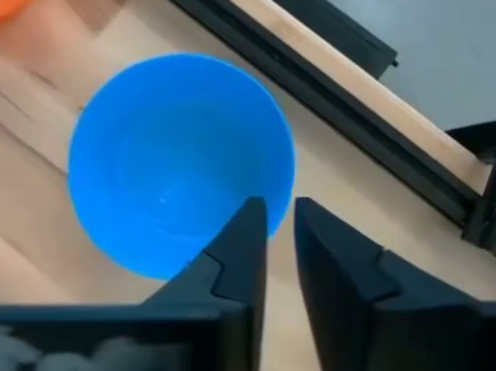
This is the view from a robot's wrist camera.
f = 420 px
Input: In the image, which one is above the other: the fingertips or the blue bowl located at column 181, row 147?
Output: The blue bowl located at column 181, row 147
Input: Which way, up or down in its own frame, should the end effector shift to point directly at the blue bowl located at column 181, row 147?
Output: Down
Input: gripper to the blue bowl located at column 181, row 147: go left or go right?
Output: Left
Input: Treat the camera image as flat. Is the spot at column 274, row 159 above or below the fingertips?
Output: Above
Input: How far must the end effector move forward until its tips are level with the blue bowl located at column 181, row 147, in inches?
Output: 6.0 inches
